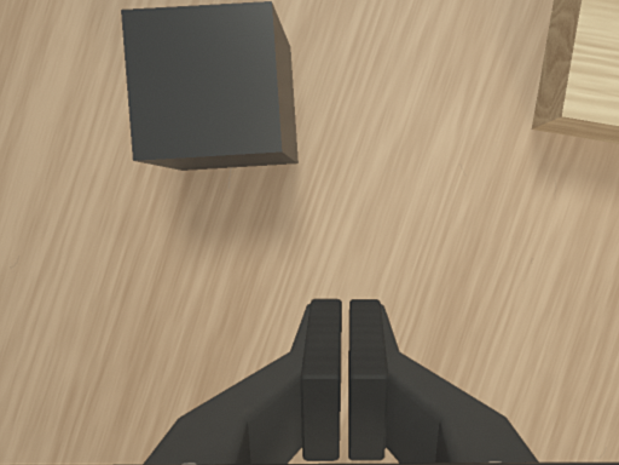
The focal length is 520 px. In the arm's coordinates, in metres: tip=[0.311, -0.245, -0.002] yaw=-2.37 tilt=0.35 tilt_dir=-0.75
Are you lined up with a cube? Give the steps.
Cube: pixel (209, 86)
Spot straight below the gripper: (349, 277)
Error right in the image ≈ -0.044 m
Error up in the image ≈ 0.065 m
Image right, in the arm's axes = (cos(yaw), sin(yaw)) = (cos(-2.37), sin(-2.37)) = (-0.717, -0.697)
Image up, in the arm's axes = (-sin(yaw), cos(yaw)) = (0.697, -0.717)
Move = error right × image right + error up × image up = -0.044 × (-0.717, -0.697) + 0.065 × (0.697, -0.717) = (0.077, -0.016) m
Goal = tip + move = (0.311, -0.245) + (0.077, -0.016) = (0.388, -0.261) m
Length of the move = √(0.077² + (-0.016)²) = 0.079 m
Lined up (within 0.02 m)? 0.079 ≥ 0.02, so no
